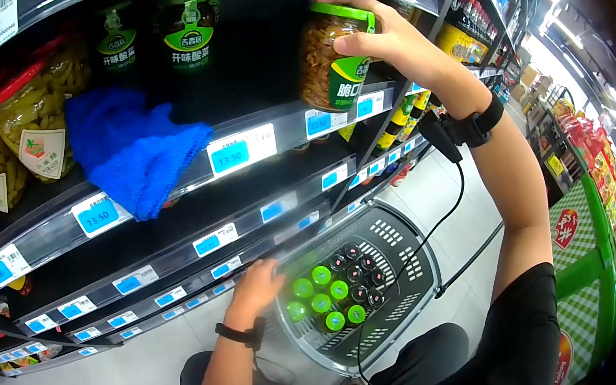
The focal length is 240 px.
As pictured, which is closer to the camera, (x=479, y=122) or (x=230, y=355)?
(x=479, y=122)

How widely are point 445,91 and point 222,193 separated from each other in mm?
388

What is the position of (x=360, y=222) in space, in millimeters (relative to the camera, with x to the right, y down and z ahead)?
(181, 104, 816)

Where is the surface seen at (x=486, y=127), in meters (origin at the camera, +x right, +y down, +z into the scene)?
(0.197, -0.067, 0.202)

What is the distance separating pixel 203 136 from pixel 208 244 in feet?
0.80

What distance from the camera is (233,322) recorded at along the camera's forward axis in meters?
0.35

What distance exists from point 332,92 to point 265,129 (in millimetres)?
84

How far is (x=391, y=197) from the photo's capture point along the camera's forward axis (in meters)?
1.33

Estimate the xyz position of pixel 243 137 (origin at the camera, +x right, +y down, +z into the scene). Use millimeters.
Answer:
(-68, -58, 244)

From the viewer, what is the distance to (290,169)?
488 millimetres

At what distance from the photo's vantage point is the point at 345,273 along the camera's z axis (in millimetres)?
821

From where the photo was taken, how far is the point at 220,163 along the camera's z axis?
0.24 meters

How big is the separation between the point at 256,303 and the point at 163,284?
0.758 ft

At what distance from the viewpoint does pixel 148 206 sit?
0.527ft

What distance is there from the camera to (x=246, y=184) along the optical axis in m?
0.45

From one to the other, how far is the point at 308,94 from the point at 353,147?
341mm

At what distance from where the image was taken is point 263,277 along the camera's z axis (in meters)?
0.43

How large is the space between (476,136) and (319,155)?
360mm

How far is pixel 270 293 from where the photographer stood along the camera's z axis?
0.42 meters
